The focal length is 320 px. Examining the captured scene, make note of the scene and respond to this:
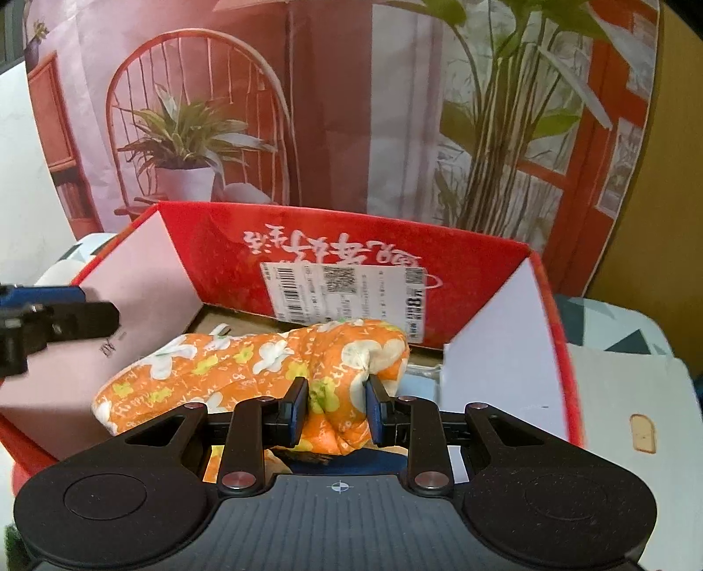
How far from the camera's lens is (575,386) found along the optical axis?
12.0cm

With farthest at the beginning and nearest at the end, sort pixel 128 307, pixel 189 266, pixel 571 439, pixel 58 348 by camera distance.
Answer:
pixel 189 266 → pixel 128 307 → pixel 58 348 → pixel 571 439

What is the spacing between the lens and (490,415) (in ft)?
0.270

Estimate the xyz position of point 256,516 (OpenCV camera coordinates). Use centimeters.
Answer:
(-1.3, 3.6, 4.6)

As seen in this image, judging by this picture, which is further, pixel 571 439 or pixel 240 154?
pixel 240 154

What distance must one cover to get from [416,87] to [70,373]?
483 millimetres

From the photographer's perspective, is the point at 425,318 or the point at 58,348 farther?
the point at 425,318

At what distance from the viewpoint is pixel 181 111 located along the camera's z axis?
441mm

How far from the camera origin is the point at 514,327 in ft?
0.620

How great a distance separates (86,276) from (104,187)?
597mm

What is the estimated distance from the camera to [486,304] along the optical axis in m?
0.236

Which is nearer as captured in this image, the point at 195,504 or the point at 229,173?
the point at 195,504

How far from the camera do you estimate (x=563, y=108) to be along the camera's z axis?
29.2 cm

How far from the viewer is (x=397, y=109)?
0.380 metres

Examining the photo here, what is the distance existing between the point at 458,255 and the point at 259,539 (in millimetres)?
214

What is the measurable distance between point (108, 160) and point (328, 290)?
0.642 metres

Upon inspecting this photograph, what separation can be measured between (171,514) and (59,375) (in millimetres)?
212

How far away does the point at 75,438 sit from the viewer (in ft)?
0.574

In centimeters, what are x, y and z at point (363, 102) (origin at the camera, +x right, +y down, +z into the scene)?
(3.9, -27.8, 38.4)

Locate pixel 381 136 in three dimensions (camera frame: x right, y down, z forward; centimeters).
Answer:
(6.6, -23.8, 41.5)

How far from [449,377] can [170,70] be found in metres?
0.596

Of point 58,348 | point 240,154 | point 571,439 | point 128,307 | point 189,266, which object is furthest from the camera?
point 240,154

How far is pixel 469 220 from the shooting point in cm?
46.0
